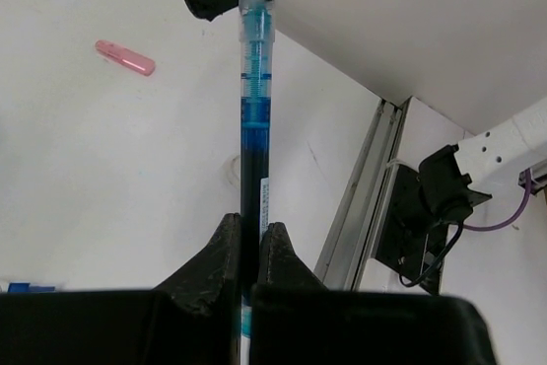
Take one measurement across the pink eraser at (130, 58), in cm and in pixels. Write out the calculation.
True span: about 8.9 cm
Edges: (96, 43), (153, 69)
Apparent span = sqrt((153 - 96)^2 + (69 - 43)^2) = 63 px
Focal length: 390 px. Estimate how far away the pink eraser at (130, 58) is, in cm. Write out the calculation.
Depth = focal length * true span / apparent span = 390 * 8.9 / 63 = 55.1 cm
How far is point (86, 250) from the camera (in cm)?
41.5
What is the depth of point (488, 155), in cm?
45.5
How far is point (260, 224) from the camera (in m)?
0.131
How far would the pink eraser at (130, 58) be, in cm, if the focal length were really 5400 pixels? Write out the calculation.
Depth = focal length * true span / apparent span = 5400 * 8.9 / 63 = 762.9 cm
